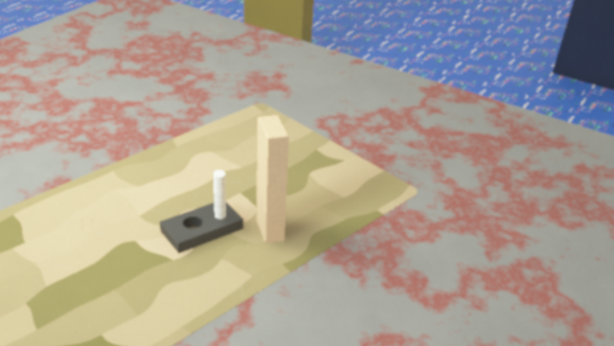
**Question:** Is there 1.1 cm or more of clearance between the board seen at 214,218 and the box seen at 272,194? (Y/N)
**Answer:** Y

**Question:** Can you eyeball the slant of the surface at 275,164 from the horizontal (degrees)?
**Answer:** 90 degrees

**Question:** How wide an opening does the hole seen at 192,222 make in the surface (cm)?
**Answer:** 2.2 cm

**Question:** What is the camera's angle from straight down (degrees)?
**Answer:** 56 degrees

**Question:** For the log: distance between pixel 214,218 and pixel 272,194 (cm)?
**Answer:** 8.4 cm

